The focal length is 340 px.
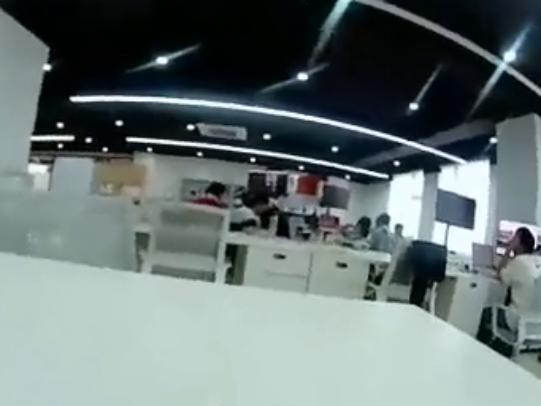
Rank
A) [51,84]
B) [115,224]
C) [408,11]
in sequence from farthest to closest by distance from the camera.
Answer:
1. [51,84]
2. [408,11]
3. [115,224]

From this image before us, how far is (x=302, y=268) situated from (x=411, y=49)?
2.80 m

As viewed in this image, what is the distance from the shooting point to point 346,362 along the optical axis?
1.222 ft

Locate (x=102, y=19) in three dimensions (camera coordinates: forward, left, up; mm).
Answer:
(2990, 1667, 2119)

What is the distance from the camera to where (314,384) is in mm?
301

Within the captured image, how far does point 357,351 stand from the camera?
16.31 inches

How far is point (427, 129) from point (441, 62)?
193.0 centimetres

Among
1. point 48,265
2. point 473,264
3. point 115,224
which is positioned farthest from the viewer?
point 473,264

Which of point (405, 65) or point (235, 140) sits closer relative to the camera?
point (405, 65)

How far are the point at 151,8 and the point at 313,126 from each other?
302.0 cm

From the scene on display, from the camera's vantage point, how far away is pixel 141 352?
1.000 ft

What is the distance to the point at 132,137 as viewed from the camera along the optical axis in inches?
190.41

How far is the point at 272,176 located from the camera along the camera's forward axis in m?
4.93

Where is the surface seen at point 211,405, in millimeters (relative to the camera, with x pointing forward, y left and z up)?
(235, 41, -163)

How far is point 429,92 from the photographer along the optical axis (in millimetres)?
4016

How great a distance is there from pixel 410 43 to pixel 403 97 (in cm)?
125.6

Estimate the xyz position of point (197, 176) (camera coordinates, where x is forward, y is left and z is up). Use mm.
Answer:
(5147, 1118, 414)

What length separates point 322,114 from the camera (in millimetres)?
5154

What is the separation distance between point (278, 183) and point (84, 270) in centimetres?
438.9

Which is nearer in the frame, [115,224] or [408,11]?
[115,224]

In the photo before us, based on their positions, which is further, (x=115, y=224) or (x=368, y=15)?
(x=368, y=15)

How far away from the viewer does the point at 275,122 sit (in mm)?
5048

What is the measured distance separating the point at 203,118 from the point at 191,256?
132.95 inches
